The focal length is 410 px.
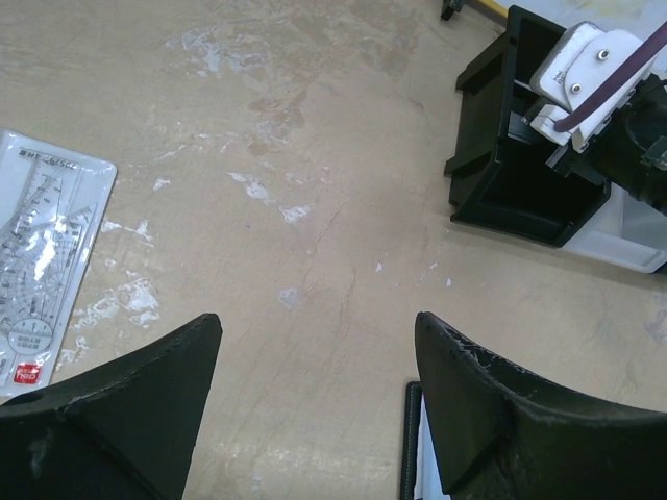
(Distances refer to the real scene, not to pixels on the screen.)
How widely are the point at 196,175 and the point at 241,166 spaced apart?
1.43 inches

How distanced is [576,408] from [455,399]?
1.55 inches

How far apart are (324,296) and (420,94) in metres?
0.22

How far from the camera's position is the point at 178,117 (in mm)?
322

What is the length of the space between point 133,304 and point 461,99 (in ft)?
1.15

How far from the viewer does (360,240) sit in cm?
35.7

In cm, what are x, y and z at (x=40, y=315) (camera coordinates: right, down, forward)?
(-20.7, 4.3, 27.8)

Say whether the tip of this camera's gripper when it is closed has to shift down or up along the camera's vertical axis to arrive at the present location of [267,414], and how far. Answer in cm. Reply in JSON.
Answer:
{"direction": "down", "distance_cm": 10.2}

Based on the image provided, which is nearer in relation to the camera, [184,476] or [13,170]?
[184,476]

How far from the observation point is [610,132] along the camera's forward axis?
0.906 ft

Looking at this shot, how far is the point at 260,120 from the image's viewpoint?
341 millimetres

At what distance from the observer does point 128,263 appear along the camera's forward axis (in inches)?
11.85

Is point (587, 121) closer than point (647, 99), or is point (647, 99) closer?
point (587, 121)

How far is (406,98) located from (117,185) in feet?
0.87

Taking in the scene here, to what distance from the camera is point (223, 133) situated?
1.086 feet

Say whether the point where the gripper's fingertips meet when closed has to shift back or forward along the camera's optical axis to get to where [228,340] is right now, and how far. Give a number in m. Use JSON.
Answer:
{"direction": "forward", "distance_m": 0.168}

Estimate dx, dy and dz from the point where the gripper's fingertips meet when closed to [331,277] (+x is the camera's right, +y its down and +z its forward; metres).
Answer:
(0.002, -0.004, 0.198)

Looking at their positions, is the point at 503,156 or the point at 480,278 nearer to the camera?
the point at 503,156

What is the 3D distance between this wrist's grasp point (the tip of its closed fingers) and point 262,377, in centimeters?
19.6

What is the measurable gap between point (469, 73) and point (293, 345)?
298 millimetres

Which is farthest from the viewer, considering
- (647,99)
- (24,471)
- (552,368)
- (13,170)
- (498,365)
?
(552,368)

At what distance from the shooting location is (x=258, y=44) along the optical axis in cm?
34.8

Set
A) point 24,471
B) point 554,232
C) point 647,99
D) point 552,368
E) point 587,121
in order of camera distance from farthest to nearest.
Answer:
1. point 552,368
2. point 554,232
3. point 647,99
4. point 587,121
5. point 24,471

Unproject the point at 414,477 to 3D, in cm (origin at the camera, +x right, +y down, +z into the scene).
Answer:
(6.4, 19.1, 34.3)

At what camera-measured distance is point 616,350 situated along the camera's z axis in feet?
1.42

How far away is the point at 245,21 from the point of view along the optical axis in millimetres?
346

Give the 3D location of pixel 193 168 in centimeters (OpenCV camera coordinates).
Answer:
(-11.6, -6.8, 32.1)
